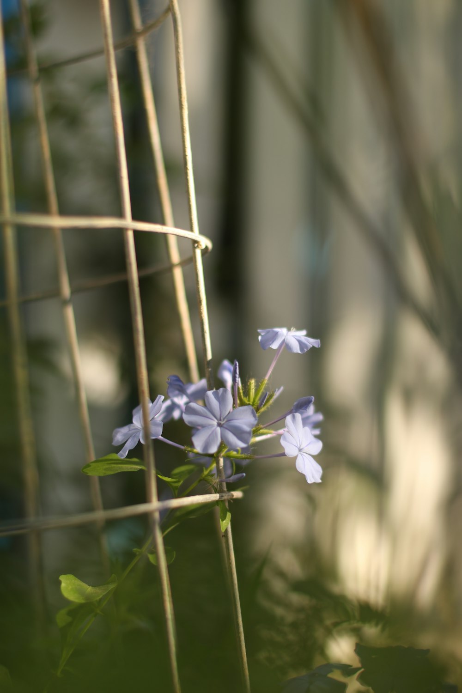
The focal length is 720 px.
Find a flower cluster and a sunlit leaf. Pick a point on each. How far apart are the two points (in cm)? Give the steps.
Flower cluster: at (234, 414), depth ≈ 25.2 cm
Sunlit leaf: at (112, 465), depth ≈ 26.4 cm
Gap in the image plane ≈ 4.9 cm
Depth gap = 26.4 - 25.2 = 1.2 cm
Distance = sqrt(gap in the image plane^2 + depth gap^2) = sqrt(4.9^2 + 1.2^2) = 5.0 cm
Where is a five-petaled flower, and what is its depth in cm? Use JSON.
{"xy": [220, 422], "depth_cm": 25.4}
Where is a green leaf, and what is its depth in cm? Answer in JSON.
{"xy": [73, 629], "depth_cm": 25.1}
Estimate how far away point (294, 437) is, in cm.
26.8
